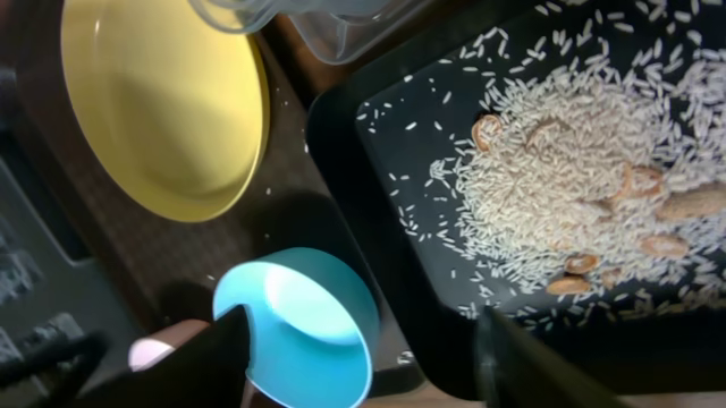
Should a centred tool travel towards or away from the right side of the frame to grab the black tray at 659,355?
towards
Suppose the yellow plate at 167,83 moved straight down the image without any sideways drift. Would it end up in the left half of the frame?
yes
